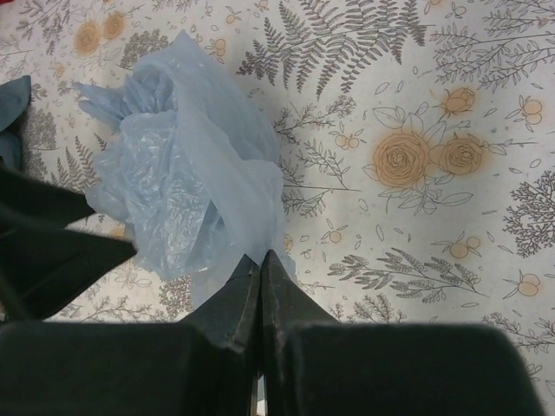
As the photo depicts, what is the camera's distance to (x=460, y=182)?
0.27 meters

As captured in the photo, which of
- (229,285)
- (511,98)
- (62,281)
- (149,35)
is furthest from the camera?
(149,35)

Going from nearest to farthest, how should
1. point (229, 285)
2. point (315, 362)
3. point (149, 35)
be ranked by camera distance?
point (315, 362), point (229, 285), point (149, 35)

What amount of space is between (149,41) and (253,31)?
0.388ft

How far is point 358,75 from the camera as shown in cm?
29.7

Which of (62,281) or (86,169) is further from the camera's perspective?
(86,169)

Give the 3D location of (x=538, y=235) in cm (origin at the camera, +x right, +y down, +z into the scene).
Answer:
(17.1, 1.8, 25.0)

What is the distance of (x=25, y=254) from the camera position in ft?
0.70

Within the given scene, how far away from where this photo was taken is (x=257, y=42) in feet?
1.09

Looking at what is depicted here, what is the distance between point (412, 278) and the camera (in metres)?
0.28

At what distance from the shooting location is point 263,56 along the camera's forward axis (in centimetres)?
32.9

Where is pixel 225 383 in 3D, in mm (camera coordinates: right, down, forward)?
(-7, 24, 51)

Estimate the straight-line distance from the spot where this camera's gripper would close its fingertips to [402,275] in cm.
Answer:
16.8

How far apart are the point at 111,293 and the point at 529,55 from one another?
1.370 feet

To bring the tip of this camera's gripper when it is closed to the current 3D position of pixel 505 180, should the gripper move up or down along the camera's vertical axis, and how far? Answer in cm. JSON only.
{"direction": "up", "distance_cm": 3.8}

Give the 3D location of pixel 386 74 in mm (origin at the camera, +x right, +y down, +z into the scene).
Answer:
(83, -101, 289)

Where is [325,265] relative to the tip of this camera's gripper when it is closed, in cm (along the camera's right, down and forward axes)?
(4.5, 2.7, 15.5)

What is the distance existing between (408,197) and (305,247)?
8.9cm

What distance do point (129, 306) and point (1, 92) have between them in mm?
313

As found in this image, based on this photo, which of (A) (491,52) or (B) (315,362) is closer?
(B) (315,362)

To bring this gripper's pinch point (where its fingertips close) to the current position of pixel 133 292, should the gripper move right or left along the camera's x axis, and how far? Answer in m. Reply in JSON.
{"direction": "left", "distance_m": 0.142}

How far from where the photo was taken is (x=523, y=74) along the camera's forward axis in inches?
10.06

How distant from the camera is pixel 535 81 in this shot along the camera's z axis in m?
0.25

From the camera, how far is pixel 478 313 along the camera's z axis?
0.26 meters

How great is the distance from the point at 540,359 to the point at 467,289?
0.196 feet

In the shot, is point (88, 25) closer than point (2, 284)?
No

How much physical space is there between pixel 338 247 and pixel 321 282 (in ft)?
0.10
